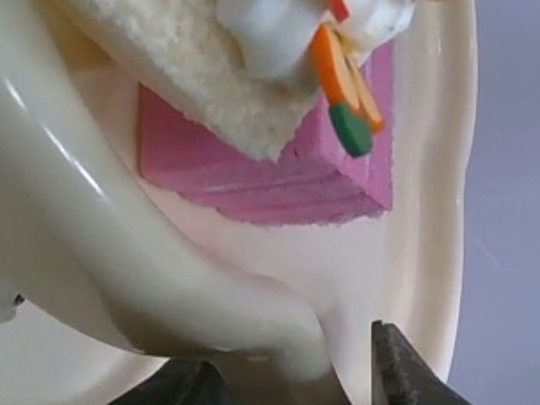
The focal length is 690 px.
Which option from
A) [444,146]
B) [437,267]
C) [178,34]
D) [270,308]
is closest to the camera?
[178,34]

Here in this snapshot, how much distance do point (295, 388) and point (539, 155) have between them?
363 mm

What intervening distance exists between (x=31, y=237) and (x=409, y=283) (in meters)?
0.128

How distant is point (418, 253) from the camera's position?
186mm

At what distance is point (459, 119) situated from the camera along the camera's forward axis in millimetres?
217

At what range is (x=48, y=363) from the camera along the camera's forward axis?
241 mm

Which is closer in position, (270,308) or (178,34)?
(178,34)

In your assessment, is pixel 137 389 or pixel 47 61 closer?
pixel 47 61

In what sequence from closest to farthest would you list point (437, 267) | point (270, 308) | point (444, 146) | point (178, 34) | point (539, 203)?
point (178, 34) → point (270, 308) → point (437, 267) → point (444, 146) → point (539, 203)

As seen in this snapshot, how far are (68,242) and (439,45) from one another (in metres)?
0.183

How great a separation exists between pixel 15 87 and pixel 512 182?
1.367 ft

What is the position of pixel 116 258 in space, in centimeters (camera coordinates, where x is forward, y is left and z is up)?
(7.1, 1.5, -0.6)

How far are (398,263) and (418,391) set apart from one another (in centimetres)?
8.1

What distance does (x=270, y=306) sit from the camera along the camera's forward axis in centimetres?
9.1

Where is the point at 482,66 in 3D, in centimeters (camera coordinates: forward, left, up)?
(42.3, -13.3, 8.5)

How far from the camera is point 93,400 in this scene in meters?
0.254

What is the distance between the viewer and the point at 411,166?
195mm

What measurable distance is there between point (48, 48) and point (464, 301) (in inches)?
17.81

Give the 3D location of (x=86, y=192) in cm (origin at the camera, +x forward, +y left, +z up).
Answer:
(6.7, 1.7, 0.1)

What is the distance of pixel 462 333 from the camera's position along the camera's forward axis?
487mm

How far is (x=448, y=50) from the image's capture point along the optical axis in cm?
22.6

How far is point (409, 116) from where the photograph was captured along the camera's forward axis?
0.204 m
